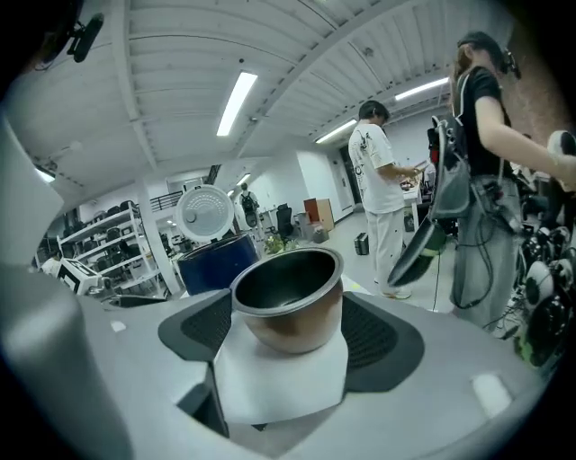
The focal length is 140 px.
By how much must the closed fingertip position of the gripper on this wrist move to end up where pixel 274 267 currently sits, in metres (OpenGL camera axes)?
(-0.021, -0.053, -0.235)

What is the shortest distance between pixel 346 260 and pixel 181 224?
2046mm

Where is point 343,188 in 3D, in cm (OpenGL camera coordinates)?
(211.1, 137.4, -460.0)

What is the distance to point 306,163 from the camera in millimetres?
3548

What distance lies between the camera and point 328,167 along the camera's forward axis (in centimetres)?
413.0

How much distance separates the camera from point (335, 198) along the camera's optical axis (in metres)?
4.211

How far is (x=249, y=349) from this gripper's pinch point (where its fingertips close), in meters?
0.257

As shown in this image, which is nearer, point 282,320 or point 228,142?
point 282,320

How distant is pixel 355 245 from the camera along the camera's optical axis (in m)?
1.899

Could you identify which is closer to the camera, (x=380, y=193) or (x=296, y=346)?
(x=296, y=346)

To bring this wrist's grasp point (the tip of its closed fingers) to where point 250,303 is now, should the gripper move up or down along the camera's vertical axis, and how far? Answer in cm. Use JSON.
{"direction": "down", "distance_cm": 12.4}

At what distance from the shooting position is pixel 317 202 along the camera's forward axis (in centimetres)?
340.3

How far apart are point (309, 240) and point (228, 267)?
10.117 ft

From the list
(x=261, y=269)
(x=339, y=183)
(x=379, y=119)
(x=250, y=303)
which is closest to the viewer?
(x=250, y=303)

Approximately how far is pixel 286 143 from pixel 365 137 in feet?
10.647

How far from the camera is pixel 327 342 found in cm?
20.8

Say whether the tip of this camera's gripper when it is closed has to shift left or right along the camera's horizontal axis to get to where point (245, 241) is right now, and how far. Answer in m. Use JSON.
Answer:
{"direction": "left", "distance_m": 0.123}

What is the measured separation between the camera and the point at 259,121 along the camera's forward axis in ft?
6.969

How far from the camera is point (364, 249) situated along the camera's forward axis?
1.816m

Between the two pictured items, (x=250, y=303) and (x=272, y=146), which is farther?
(x=272, y=146)

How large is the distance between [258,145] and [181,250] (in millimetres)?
3200

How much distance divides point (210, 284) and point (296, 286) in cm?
24.6

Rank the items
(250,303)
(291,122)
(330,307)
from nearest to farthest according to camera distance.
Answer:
1. (330,307)
2. (250,303)
3. (291,122)

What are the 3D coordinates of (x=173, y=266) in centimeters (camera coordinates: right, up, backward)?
(-258.3, -93.5, -257.8)

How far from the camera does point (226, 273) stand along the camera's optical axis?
36.1cm

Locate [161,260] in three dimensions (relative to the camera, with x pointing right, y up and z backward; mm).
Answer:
(-2629, -745, -2279)

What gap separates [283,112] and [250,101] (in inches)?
31.87
